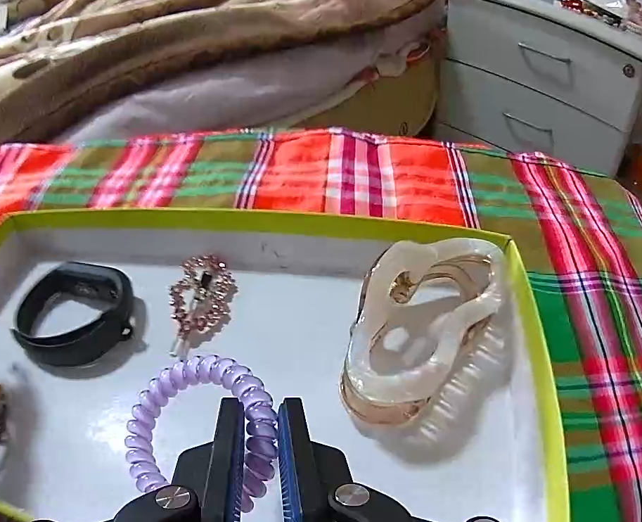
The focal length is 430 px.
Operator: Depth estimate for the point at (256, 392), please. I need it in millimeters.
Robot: 124 millimetres.
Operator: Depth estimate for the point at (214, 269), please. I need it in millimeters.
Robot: 209 millimetres.
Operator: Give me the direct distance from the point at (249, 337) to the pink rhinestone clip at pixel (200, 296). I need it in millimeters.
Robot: 32 millimetres.
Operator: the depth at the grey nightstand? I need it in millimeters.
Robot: 649 millimetres.
